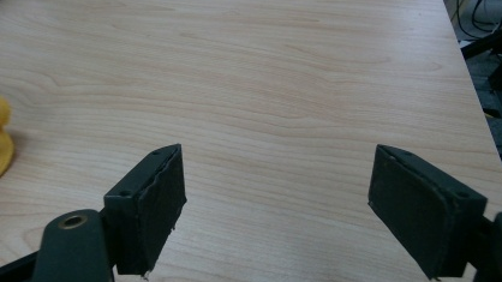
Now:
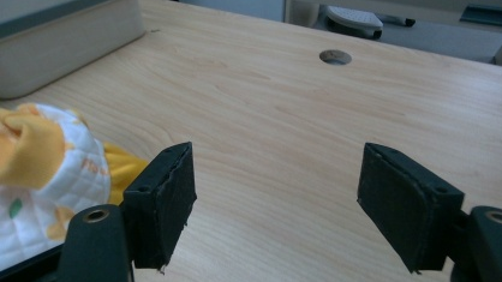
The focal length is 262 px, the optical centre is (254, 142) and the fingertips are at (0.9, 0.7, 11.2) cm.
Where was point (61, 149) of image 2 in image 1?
out of view
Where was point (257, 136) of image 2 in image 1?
[158, 63]
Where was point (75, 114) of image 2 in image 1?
out of view
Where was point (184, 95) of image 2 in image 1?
[73, 39]
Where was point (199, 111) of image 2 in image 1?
[91, 51]
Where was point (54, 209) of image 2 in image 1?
out of view
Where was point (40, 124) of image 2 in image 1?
out of view
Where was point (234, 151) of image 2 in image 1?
[131, 82]
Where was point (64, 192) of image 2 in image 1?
out of view
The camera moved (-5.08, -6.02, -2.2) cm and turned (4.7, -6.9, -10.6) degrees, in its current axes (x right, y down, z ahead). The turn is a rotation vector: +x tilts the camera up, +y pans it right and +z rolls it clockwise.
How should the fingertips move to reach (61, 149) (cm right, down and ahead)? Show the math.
In image 1: out of view, so can't triangulate
Depth by eye ≈ 17.3 cm
Right of the camera = (x − centre x) × depth / focal length = (61 − 254) × 17.3 / 262 = -12.7 cm
Down from the camera = (y − centre y) × depth / focal length = (149 − 142) × 17.3 / 262 = 0.5 cm
From the fingertips = (right, down, depth) − fingertips = (-12.7, 0.5, 17.3) − (0.9, 0.7, 11.2) = (-13.6, -0.2, 6.1) cm
Between the fingers? no
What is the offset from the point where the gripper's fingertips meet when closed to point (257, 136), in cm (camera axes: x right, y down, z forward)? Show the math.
In image 1: (158, 63)
Lens distortion: small
Corrected for the turn = (158, 63) rotated by (-4.7, 6.9, 10.6) degrees = (207, 75)
Disparity in y = 75 − 136 = -61 px
Pixels from centre = 75 − 142 = -67 px
Depth = (focal length × move down − pixels from centre × move ahead) / disparity = (262 × (-6.02) − (-67) × (-2.2)) / (-61) = (-1577.24 − 147.4) / (-61) = -1724.64 / (-61) = 28.3 cm
Right of the camera = (x − centre x) × depth / focal length = (257 − 254) × 28.3 / 262 = 0.3 cm
Down from the camera = (y − centre y) × depth / focal length = (136 − 142) × 28.3 / 262 = -0.6 cm
From the fingertips = (right, down, depth) − fingertips = (0.3, -0.6, 28.3) − (0.9, 0.7, 11.2) = (-0.6, -1.3, 17.1) cm
Between the fingers? no
